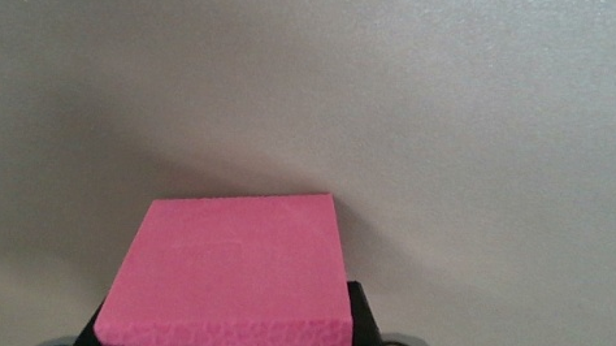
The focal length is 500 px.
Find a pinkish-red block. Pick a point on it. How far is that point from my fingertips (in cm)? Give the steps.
Where the fingertips would meet: pixel (237, 302), depth ≈ 16.4 cm
Pinkish-red block: pixel (222, 328), depth ≈ 11.1 cm
Forward = object depth − fingertip depth = 11.1 − 16.4 = -5.3 cm
Right of the fingertips ≈ 0.0 cm
Down from the fingertips ≈ -1.3 cm
Straight-line distance = √(forward² + right² + down²) = √((-5.3)² + 0.0² + (-1.3)²) = 5.5 cm
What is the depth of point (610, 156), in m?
0.156
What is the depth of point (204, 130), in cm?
16.2
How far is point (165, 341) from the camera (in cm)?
11.3
